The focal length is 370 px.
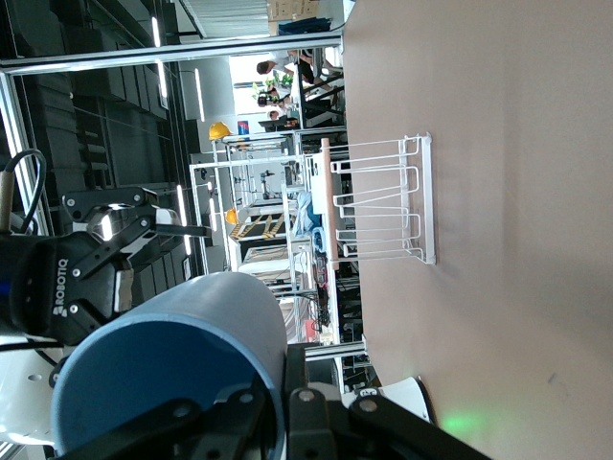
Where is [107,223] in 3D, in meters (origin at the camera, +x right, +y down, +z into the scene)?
(-0.171, -0.007, 0.314)

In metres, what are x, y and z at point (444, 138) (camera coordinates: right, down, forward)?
(0.219, -0.150, 0.594)

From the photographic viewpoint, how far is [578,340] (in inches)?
13.81

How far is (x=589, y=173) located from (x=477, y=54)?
237 millimetres

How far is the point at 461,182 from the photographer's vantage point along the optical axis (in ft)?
1.818

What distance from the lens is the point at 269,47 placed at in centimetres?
132.6

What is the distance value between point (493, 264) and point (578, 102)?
0.231 m

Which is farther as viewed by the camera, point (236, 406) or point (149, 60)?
point (149, 60)

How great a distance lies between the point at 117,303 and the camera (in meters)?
0.279

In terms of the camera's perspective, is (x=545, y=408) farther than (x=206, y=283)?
Yes

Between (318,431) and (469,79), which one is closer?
(318,431)

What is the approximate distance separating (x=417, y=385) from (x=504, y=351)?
0.415 metres

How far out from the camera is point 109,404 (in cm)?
15.1

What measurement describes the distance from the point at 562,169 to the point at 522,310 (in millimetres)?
176

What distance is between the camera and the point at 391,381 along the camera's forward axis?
1.161m

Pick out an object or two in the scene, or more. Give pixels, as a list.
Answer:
- cup holder (383, 201)

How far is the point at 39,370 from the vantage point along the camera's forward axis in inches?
12.27

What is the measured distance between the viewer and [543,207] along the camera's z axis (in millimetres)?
380
